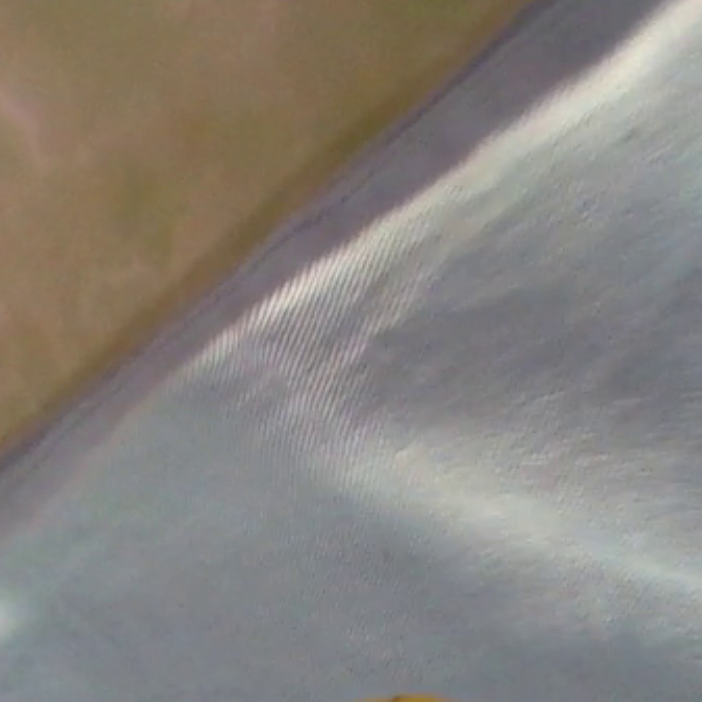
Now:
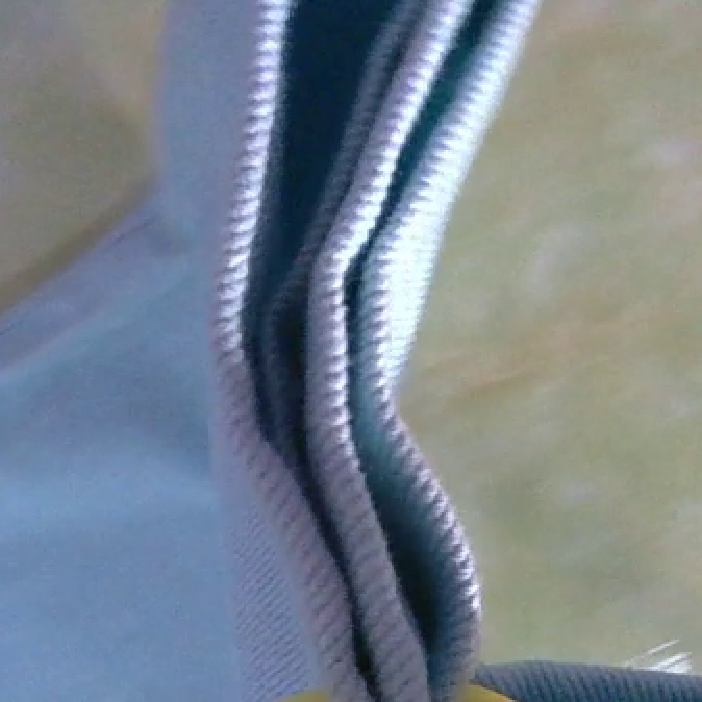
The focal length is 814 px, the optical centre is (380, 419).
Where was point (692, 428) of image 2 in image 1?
out of view
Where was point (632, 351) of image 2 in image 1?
out of view
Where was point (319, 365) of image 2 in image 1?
moved
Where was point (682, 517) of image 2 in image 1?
out of view
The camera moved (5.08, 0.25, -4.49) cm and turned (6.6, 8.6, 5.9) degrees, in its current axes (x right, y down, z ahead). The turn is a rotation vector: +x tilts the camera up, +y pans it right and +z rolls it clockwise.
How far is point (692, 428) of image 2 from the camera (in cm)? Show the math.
Same point in image 1: out of view, so can't triangulate
Depth by eye ≈ 19.7 cm
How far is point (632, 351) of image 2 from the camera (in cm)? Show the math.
Same point in image 1: out of view, so can't triangulate
Depth by eye ≈ 19.7 cm
